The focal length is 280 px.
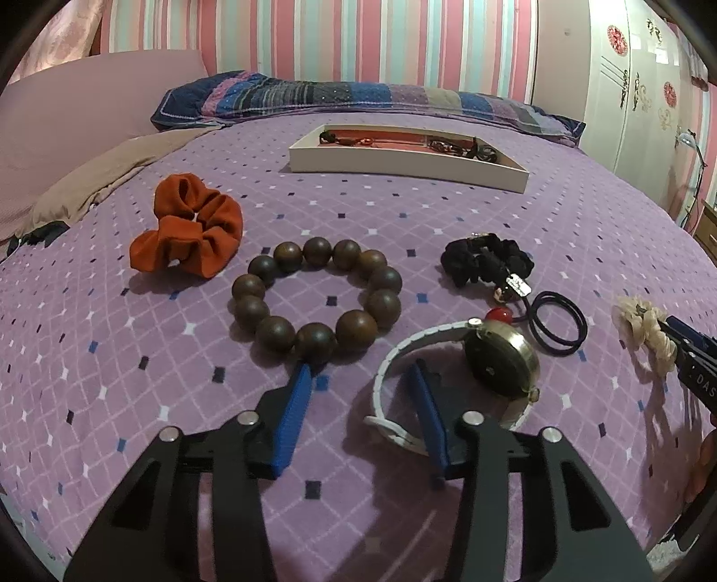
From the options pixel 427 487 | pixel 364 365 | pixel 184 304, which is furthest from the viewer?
pixel 184 304

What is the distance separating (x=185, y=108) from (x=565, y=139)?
1974mm

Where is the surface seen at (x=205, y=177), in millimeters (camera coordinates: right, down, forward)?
(-234, -176, 346)

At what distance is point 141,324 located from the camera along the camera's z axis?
13.6 cm

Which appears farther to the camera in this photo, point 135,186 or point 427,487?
point 135,186

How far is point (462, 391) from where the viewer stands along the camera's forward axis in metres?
0.122

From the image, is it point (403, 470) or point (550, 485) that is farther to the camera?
point (403, 470)

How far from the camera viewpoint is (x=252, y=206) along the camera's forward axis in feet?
0.822

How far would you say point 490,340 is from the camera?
10.8 centimetres

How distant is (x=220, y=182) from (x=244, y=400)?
0.314 meters

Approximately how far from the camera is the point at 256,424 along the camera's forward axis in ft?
0.237

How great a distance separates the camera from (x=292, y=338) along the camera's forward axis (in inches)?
4.90

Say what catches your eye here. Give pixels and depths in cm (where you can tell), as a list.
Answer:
- white tray (403, 158): 31.9 cm
- black scrunchie (486, 259): 15.6 cm
- round-faced watch (497, 357): 10.8 cm
- beige cloth (103, 172)
- brown wooden bead bracelet (316, 297)
- patchwork pillow (359, 96): 94.7 cm

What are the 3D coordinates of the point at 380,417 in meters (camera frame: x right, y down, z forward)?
(0.008, 0.046, 0.095)

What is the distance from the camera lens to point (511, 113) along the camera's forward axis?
1.003 meters

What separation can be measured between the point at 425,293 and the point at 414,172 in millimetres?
230

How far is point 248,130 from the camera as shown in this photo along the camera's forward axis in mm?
686

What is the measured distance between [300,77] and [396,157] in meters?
1.628
